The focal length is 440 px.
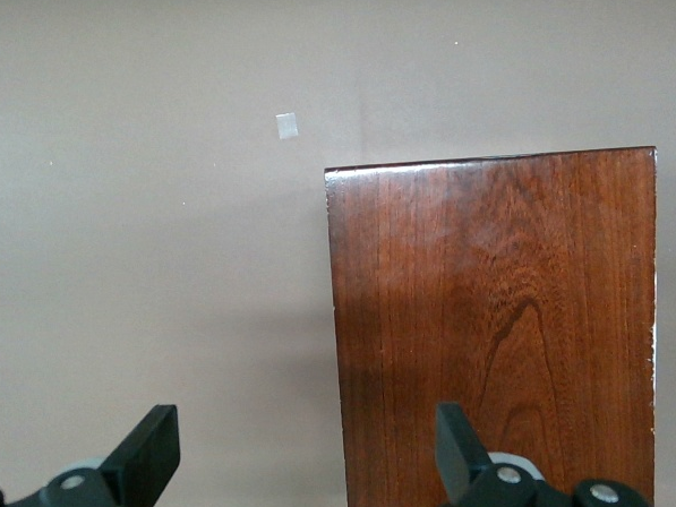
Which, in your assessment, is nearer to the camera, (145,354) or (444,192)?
(444,192)

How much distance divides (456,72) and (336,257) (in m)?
0.323

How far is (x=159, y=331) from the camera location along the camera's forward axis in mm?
582

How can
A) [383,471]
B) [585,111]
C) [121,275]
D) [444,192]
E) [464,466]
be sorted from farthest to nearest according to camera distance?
[121,275]
[585,111]
[383,471]
[444,192]
[464,466]

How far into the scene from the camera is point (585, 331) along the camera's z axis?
350 mm

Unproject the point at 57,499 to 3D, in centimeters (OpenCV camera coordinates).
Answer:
(-6.5, 5.7, 10.0)

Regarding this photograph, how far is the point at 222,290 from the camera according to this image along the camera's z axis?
0.573 m

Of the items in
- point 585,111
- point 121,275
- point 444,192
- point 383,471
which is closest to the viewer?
point 444,192

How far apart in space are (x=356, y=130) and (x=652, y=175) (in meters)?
0.318

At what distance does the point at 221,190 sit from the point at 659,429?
65.0 cm

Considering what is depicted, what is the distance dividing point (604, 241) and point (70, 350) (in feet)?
2.095

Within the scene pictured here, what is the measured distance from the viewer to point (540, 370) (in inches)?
13.95

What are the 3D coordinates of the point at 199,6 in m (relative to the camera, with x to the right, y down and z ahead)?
(-0.171, -0.305, 0.537)

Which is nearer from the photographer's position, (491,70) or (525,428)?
(525,428)

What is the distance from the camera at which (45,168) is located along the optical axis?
565 millimetres

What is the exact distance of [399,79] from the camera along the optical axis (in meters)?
0.538

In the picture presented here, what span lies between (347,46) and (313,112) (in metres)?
0.089

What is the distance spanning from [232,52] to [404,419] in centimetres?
46.5

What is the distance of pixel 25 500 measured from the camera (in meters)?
0.108

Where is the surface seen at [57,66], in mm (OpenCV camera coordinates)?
(-357, -238, 551)

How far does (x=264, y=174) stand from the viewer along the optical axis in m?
0.556

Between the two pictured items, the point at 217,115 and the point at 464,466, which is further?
the point at 217,115

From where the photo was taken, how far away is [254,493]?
59.9cm
